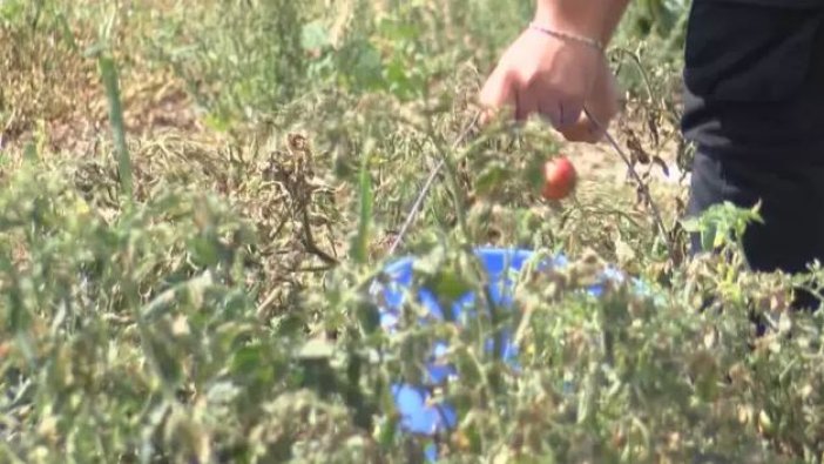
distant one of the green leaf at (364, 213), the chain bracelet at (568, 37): chain bracelet
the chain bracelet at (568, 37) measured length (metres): 0.07
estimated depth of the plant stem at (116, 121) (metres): 2.24
